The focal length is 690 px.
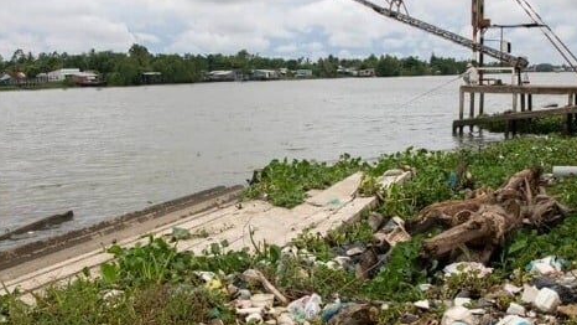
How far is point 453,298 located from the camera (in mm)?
5338

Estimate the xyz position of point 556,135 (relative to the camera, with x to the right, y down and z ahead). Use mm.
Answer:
(7651, -758, 19448)

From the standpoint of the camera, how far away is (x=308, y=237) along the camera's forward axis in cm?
736

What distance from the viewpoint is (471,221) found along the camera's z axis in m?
6.56

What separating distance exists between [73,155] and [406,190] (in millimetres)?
18102

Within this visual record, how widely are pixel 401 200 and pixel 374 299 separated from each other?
3772 millimetres

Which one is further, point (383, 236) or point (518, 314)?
point (383, 236)

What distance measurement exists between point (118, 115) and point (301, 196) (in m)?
40.1

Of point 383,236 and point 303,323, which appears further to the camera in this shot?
point 383,236

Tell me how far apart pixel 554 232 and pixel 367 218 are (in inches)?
92.6

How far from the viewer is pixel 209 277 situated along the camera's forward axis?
228 inches

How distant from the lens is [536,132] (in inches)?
930

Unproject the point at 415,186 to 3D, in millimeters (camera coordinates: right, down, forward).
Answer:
(1753, 334, 9489)

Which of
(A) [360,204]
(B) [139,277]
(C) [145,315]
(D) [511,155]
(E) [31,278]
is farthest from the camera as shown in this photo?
(D) [511,155]

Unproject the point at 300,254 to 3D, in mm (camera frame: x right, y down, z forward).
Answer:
(114, 884, 6633)

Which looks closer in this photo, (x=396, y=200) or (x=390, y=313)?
(x=390, y=313)

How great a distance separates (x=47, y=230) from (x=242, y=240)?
6304 millimetres

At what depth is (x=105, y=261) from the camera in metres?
7.01

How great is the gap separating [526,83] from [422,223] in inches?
914

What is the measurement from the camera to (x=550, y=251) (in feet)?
20.3

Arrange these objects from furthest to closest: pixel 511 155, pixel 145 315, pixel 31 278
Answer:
1. pixel 511 155
2. pixel 31 278
3. pixel 145 315

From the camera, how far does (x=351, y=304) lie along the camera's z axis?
4.91 metres

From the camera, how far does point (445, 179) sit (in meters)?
10.3
